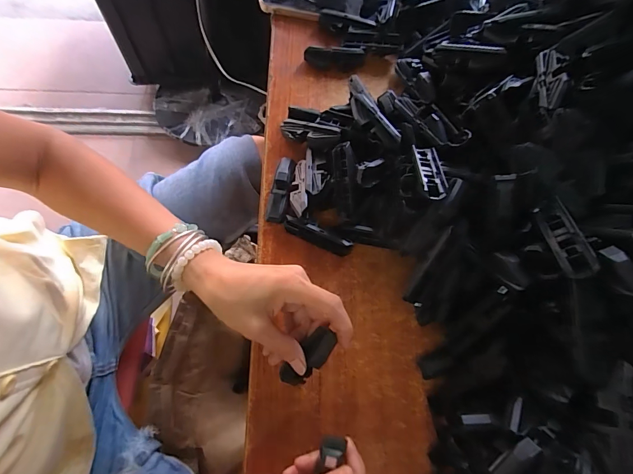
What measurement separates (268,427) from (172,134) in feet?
3.020

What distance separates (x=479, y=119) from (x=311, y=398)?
298mm

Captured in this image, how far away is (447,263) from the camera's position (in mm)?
296

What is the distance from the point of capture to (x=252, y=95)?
3.541 ft

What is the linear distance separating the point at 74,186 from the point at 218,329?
0.403 metres

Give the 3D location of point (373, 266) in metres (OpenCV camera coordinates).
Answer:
(0.059, 0.031, 0.361)

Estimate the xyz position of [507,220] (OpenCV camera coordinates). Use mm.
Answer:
(153, -13, 283)

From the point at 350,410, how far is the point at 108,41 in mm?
1407

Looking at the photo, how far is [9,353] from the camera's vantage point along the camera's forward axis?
23.1 centimetres

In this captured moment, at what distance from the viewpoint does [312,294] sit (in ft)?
0.895

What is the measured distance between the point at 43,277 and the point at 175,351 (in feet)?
0.809

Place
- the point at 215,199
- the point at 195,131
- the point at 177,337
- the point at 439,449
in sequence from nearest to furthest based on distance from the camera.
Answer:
the point at 439,449, the point at 215,199, the point at 177,337, the point at 195,131

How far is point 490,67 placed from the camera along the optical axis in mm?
350

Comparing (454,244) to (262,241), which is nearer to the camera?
(454,244)

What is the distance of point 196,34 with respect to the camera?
3.120ft

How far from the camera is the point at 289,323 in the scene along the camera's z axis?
315 mm

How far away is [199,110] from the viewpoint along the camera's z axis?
1040 mm

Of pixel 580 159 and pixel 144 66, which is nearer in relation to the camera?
pixel 580 159

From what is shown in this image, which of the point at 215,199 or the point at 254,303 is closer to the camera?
the point at 254,303

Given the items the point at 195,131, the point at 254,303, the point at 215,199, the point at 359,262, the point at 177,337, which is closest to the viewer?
the point at 254,303

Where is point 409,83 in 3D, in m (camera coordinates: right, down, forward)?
(0.104, -0.171, 0.395)

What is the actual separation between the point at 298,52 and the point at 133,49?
0.808 metres

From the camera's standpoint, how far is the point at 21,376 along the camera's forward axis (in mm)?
249
